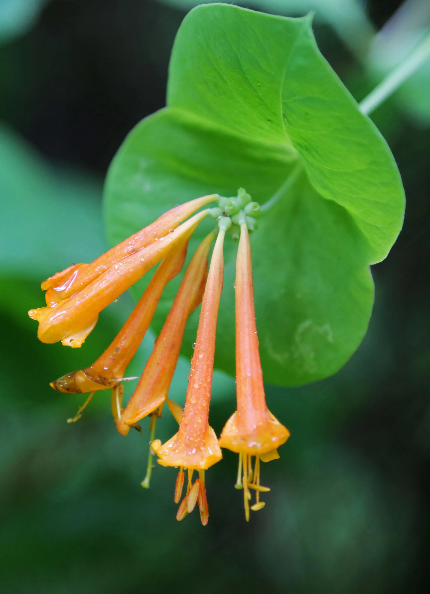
| width across the green perfoliate leaf | 44 mm |
| length estimate for the orange flower tube at (197, 398) | 36 mm |
| camera-nearest of the flower stem at (282, 189) and the orange flower tube at (197, 398) | the orange flower tube |
